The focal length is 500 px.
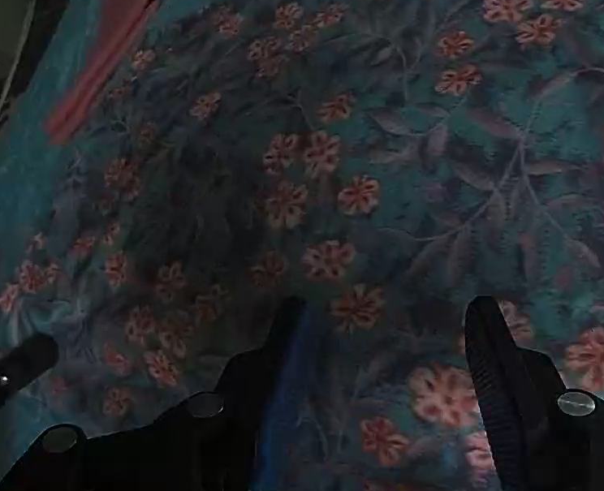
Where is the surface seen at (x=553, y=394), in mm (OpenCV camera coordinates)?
(43, 27, 77)

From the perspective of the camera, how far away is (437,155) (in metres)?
0.155

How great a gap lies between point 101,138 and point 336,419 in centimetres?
23.8

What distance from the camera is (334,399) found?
5.73 inches

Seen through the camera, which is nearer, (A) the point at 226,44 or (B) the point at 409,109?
(B) the point at 409,109

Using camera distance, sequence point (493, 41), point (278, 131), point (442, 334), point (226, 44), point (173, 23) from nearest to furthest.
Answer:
1. point (442, 334)
2. point (493, 41)
3. point (278, 131)
4. point (226, 44)
5. point (173, 23)

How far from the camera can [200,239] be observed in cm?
20.3

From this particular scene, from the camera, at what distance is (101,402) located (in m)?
0.210

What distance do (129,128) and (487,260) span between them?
0.224 meters

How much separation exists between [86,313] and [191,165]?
9.2cm

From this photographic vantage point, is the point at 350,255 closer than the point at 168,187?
Yes

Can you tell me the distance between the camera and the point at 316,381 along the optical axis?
5.98 inches

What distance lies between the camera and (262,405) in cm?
8.3

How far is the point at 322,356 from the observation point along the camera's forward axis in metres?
0.154

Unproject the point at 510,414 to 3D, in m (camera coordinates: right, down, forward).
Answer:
(0.035, 0.030, 0.078)

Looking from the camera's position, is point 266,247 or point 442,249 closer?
point 442,249

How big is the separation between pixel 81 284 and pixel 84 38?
1.993ft

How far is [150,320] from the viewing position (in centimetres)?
20.6

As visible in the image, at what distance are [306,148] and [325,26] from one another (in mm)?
71

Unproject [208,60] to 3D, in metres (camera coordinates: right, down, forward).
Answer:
(-0.054, -0.100, 0.260)

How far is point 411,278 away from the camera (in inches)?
5.73

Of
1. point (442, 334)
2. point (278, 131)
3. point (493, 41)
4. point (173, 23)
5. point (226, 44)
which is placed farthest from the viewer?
point (173, 23)

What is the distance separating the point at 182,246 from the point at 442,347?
12.0 centimetres
